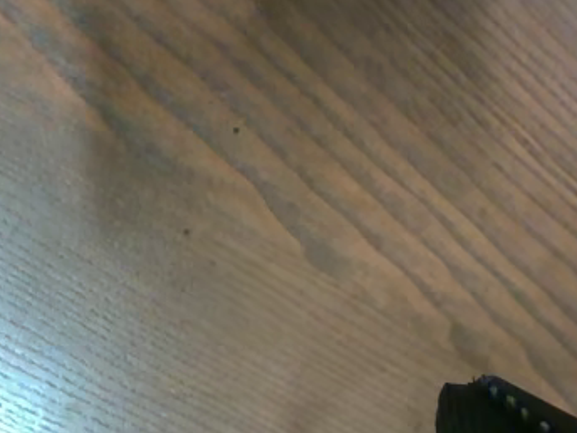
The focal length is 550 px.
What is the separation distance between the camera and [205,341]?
0.216 metres

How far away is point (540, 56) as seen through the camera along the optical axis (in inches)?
9.74

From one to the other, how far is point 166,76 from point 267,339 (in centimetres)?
11.2

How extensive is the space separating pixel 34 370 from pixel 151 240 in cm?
6.7

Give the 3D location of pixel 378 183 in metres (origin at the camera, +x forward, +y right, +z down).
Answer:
(0.231, 0.035, -0.013)

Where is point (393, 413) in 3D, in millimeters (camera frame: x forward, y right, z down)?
(253, 46, 88)

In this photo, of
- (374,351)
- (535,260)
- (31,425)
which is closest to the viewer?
(31,425)

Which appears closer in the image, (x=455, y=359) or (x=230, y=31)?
(x=230, y=31)

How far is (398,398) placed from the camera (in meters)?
0.253

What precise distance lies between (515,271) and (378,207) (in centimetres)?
7.6

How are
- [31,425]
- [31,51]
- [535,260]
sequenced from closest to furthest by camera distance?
[31,51], [31,425], [535,260]

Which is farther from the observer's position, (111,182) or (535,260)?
(535,260)

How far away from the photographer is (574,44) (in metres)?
0.252

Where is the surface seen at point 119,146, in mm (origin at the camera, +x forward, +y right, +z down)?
(192, -61, -25)

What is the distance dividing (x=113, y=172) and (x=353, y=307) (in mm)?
114

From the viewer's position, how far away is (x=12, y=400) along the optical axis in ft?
0.632

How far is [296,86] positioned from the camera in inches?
8.33

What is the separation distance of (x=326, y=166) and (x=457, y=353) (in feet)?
0.353

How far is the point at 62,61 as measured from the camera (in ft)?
0.590

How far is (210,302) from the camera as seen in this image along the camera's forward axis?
214 mm

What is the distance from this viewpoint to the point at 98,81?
18.5 centimetres

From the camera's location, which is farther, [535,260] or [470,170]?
[535,260]

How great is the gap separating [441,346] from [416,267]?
0.040 m
